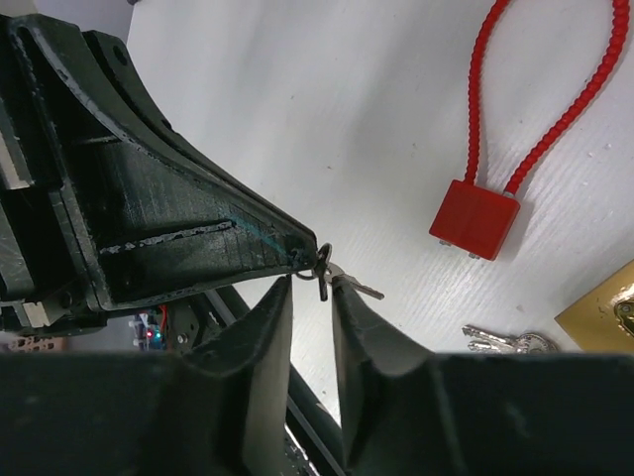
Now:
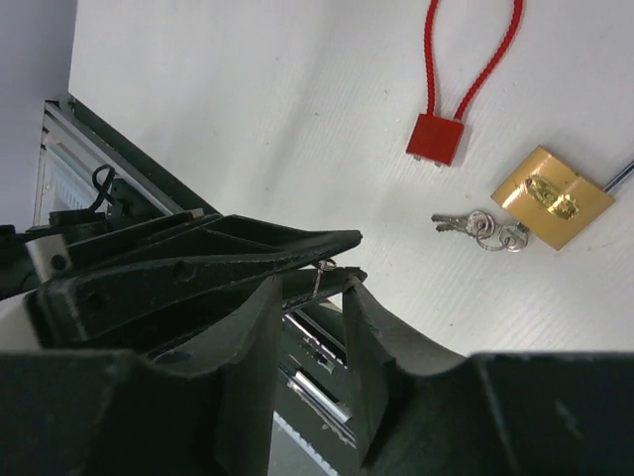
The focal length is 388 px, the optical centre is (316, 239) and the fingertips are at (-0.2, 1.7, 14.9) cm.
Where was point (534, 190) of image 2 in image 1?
[631, 323]
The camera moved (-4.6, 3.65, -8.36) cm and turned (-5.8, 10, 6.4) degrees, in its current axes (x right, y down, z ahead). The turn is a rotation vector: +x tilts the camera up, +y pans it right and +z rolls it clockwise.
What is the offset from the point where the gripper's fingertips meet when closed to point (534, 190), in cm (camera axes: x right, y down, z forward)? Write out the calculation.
Match in image 1: (631, 323)
Lens distortion: small
With the camera's turn undone = (631, 323) rotated by (5.8, -10, -6.4) degrees = (533, 248)
Shift in y = 248 - 190 = 58 px
Pixels from centre = 248 - 239 = 9 px
Depth = (focal length × move down - pixels from centre × move ahead) / shift = (388 × 3.65 - 9 × (-8.36)) / 58 = (1416.2 - (-75.24)) / 58 = 1491.44 / 58 = 25.7 cm
Right of the camera = (x - centre x) × depth / focal length = (534 - 316) × 25.7 / 388 = 14.4 cm
Down from the camera = (y - centre y) × depth / focal length = (190 - 239) × 25.7 / 388 = -3.2 cm
From the fingertips = (right, down, depth) - fingertips = (14.4, -3.2, 25.7) - (-0.2, 1.7, 14.9) = (14.6, -4.9, 10.8) cm
Would the fingertips close on that exact spot? no
